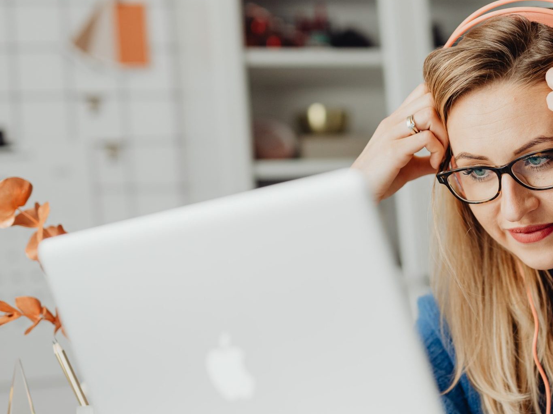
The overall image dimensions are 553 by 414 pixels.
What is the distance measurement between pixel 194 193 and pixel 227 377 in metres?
2.20

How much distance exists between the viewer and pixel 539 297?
4.49 ft

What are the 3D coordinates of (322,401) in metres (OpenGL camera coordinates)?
(0.03, -0.13, -0.62)

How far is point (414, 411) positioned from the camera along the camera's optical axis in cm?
58

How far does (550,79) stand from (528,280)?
1.19ft

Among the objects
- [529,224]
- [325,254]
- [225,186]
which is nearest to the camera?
[325,254]

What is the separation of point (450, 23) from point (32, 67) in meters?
1.24

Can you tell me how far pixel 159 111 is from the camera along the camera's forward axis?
9.49 feet

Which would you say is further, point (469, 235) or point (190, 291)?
point (469, 235)

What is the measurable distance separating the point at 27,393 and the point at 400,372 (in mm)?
686

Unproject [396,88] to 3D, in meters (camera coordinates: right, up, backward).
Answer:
(0.34, 0.34, -2.69)

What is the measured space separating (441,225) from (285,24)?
1.45 m

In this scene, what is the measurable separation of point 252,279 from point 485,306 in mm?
828

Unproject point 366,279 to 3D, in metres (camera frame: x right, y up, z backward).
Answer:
(0.05, -0.04, -0.58)

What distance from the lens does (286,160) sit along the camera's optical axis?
269 centimetres

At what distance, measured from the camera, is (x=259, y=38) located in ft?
8.90

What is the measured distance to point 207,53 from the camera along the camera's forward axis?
2.70 metres

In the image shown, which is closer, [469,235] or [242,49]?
[469,235]

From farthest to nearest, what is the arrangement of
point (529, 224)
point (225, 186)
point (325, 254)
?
point (225, 186) → point (529, 224) → point (325, 254)

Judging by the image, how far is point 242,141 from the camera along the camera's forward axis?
2.60m

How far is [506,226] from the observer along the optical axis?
127 centimetres

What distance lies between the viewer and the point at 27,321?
2721 millimetres

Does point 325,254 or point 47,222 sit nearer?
point 325,254
